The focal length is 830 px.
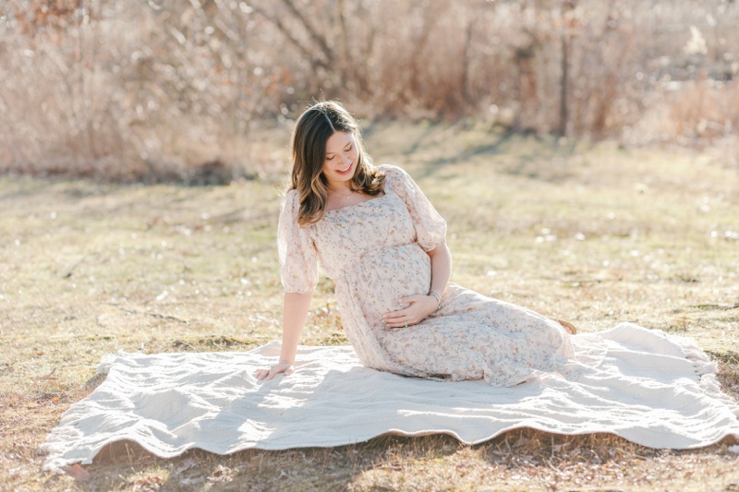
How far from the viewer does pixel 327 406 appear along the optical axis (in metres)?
3.65

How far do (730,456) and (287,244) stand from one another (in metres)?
2.10

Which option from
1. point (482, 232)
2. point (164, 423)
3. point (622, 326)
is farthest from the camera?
point (482, 232)

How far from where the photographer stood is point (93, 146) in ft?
40.7

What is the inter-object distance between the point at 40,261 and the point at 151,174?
449 cm

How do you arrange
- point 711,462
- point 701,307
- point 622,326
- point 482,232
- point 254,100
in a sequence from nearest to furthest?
point 711,462, point 622,326, point 701,307, point 482,232, point 254,100

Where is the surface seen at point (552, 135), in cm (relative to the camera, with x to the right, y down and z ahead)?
(328, -198, 1488)

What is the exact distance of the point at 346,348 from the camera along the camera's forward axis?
4.51 m

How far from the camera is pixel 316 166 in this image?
12.6 feet

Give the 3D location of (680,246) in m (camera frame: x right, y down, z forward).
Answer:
(2.81, 0.00, 7.52)

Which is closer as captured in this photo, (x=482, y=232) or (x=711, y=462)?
(x=711, y=462)

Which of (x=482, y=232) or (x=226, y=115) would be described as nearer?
(x=482, y=232)

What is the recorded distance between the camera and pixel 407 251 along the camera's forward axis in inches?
159

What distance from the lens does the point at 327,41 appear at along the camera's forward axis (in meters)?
16.8

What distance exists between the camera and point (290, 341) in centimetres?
400

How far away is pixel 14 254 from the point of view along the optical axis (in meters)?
7.63

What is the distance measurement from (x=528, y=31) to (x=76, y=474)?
1380 cm

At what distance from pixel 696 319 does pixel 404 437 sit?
2364 mm

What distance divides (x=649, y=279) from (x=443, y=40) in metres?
11.0

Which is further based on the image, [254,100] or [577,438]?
[254,100]

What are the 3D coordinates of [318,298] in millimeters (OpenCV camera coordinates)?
(-378, 388, 6129)

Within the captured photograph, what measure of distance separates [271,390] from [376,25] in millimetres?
13780

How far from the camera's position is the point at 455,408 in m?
3.50
